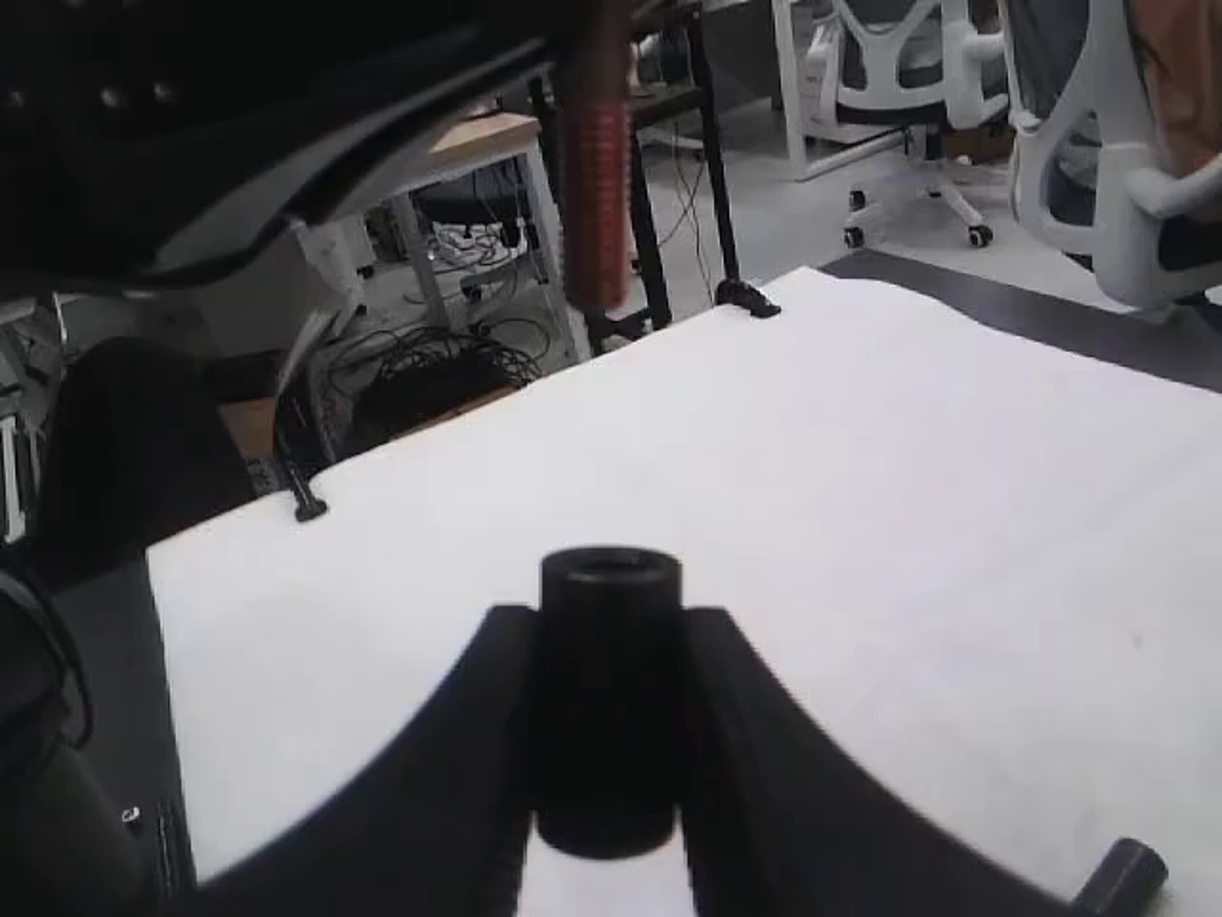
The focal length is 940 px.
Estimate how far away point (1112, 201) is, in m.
1.527
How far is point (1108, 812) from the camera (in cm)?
35.0
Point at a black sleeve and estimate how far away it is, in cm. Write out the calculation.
Pixel: (608, 709)
Edges: (608, 547), (608, 860)
Size in pixels = 860 - 547 = 313 px
Physical size ~ 3.5 cm
Distance from the camera = focal length * physical size / size in pixels = 940 * 3.5 / 313 = 10.5 cm
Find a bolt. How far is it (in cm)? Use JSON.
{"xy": [596, 172], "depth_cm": 11.2}
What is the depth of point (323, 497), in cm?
68.7
